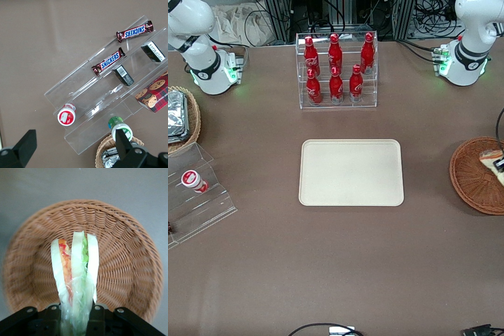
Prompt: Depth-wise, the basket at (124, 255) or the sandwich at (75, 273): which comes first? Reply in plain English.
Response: Comparing how far the basket at (124, 255) and the sandwich at (75, 273) are from the camera, the nearer is the sandwich.

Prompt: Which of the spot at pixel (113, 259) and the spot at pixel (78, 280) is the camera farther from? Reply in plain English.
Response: Between the spot at pixel (113, 259) and the spot at pixel (78, 280), the object deeper in the scene is the spot at pixel (113, 259).

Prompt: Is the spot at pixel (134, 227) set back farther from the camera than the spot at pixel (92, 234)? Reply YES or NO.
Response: NO

